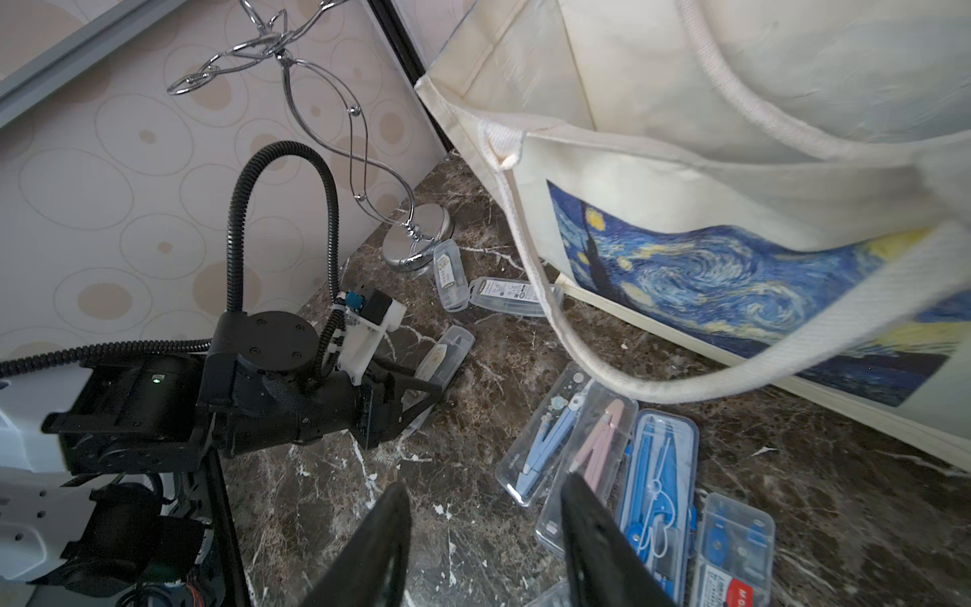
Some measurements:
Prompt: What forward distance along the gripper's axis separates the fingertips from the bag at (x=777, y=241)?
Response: 98 mm

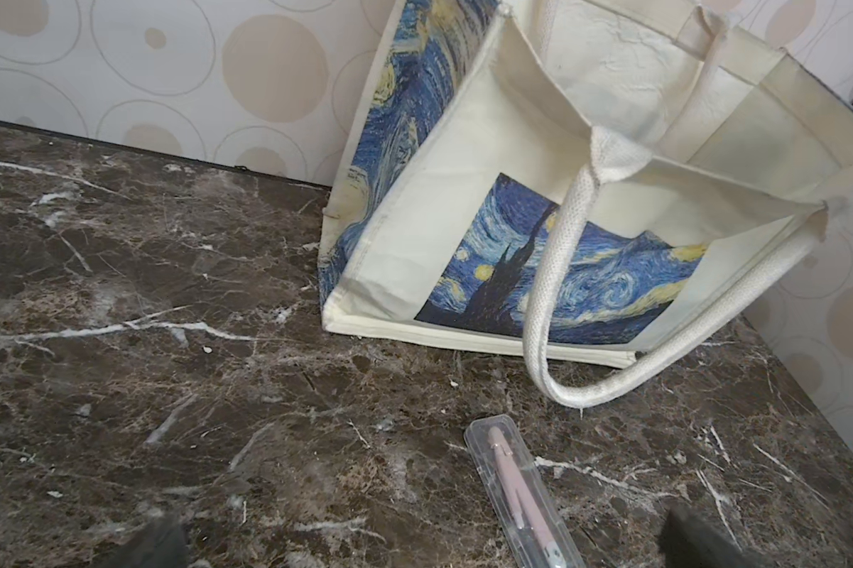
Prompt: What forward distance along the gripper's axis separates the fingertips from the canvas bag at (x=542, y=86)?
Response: 181 mm

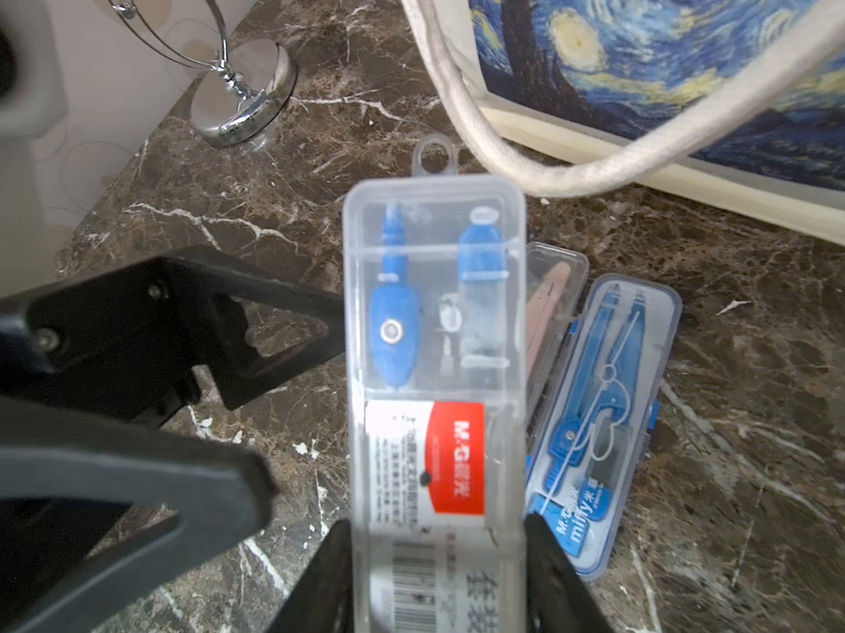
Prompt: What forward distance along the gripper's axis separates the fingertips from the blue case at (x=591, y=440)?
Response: 91 mm

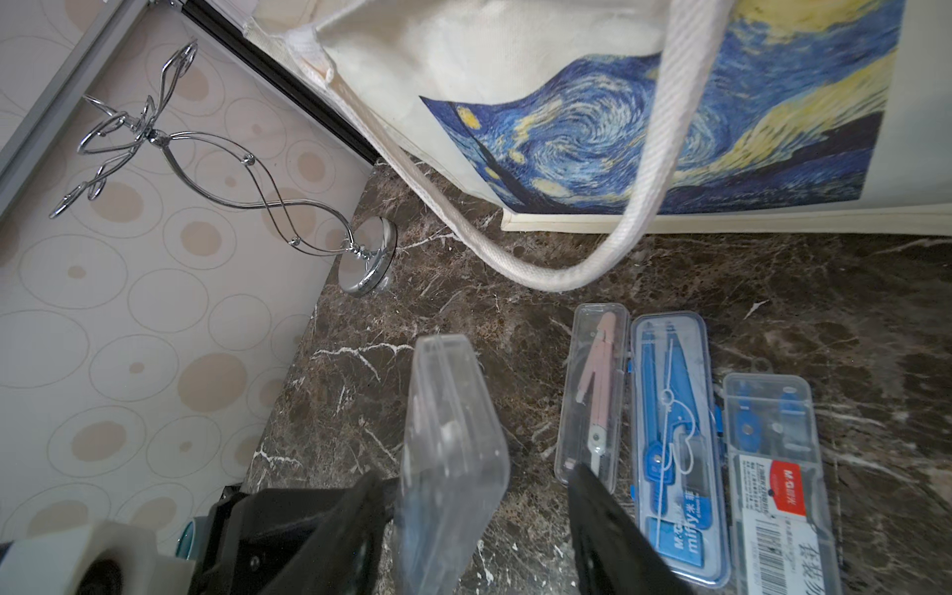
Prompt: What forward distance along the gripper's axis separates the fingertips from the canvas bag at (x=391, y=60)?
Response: 165 mm

